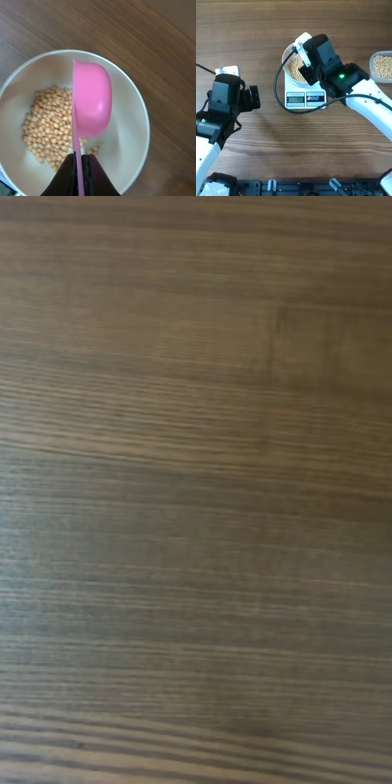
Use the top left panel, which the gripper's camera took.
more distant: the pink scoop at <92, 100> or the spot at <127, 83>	the spot at <127, 83>
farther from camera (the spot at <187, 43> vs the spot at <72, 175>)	the spot at <187, 43>
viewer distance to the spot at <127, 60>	35.1 cm
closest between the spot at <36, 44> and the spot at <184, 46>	the spot at <36, 44>
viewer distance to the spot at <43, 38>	30.8 cm
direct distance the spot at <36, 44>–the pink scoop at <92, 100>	21.7 cm
